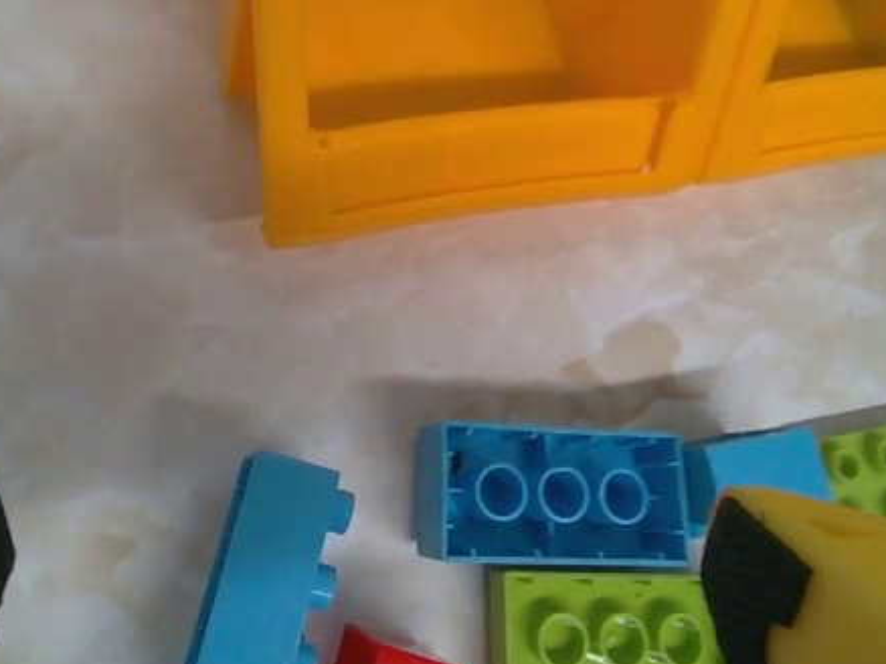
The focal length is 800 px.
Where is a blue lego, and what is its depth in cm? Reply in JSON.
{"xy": [249, 650], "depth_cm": 15.8}
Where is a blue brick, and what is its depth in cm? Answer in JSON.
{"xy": [767, 458], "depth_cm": 19.5}
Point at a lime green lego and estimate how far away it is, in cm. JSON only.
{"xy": [583, 640], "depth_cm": 19.0}
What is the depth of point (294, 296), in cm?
21.4
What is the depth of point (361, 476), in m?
0.204
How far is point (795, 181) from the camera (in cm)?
26.4
